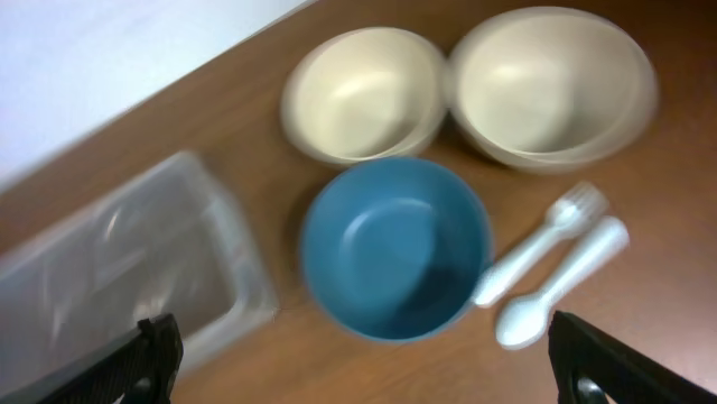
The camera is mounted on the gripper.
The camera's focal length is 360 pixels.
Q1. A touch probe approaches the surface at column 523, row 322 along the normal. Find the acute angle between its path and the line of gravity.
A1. About 4 degrees

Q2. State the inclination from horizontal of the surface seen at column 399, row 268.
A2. About 4 degrees

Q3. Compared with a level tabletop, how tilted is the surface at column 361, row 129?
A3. About 1 degree

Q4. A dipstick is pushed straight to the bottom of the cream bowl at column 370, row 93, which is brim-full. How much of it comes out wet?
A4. About 6.7 cm

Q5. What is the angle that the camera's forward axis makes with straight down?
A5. About 24 degrees

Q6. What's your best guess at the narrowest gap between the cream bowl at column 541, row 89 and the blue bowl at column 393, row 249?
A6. About 3.6 cm

